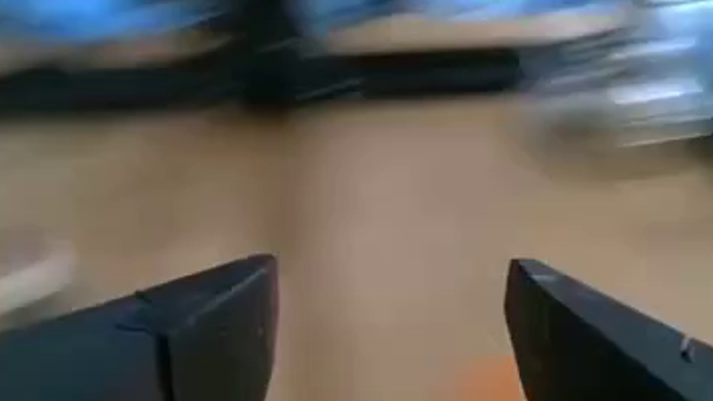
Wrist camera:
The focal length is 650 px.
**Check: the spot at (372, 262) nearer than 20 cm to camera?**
Nope

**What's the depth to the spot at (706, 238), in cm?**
43.7 cm

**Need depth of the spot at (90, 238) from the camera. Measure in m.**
0.439 m

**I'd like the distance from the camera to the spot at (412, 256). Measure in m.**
0.427 m

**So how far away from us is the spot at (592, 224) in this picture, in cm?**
44.9 cm

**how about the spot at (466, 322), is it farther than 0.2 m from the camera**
Yep

